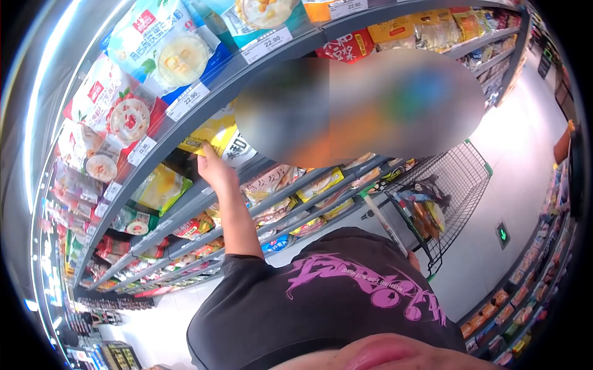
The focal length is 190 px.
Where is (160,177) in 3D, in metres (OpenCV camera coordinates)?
(-0.472, 0.011, 0.572)

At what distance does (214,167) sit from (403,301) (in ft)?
1.581

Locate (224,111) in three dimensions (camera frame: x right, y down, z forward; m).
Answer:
(-0.162, -0.152, 0.430)

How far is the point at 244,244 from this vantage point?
0.443m

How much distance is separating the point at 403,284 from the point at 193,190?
27.01 inches

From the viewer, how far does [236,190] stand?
1.519 feet

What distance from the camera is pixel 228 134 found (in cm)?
45.2

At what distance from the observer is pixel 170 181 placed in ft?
1.982

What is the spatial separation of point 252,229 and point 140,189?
1.610ft

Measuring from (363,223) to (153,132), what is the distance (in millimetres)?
1618

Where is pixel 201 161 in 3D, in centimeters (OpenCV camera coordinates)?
(-22.9, -3.1, 45.0)

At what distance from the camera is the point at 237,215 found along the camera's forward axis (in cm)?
43.8

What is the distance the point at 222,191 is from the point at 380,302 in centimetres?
40.0

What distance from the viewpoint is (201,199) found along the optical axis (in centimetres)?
60.0

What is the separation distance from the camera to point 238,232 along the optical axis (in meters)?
0.438

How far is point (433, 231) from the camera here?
0.790m

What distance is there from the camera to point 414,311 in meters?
0.194

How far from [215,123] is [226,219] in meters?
0.236
